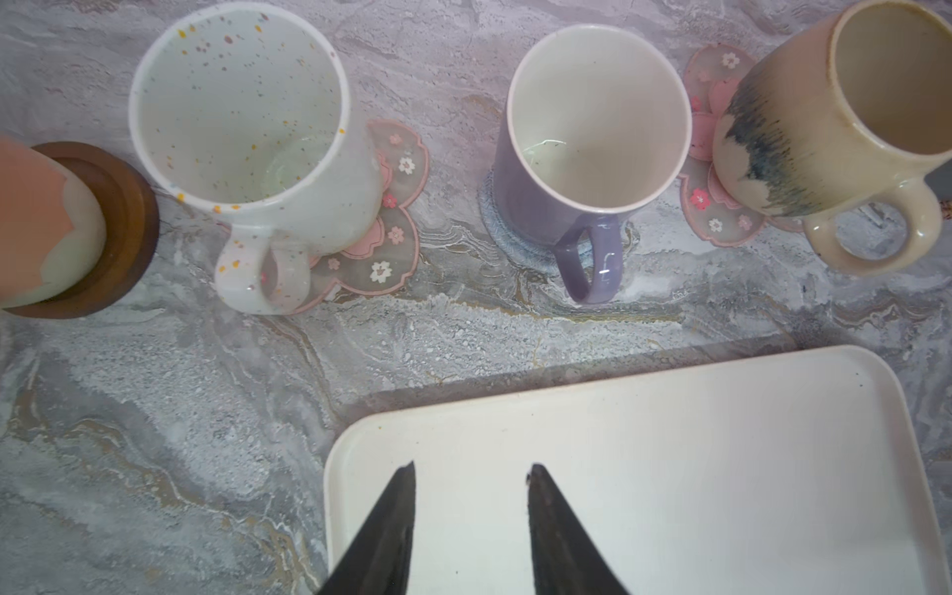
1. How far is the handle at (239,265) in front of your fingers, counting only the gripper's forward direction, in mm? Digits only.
70
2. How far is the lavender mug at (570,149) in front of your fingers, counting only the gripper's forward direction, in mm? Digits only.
197
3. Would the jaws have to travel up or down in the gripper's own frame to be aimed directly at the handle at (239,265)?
up
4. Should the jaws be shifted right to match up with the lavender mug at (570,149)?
yes
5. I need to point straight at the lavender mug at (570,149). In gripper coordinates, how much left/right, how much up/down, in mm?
right 74; up 65
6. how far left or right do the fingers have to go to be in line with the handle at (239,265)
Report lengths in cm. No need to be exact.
left 10
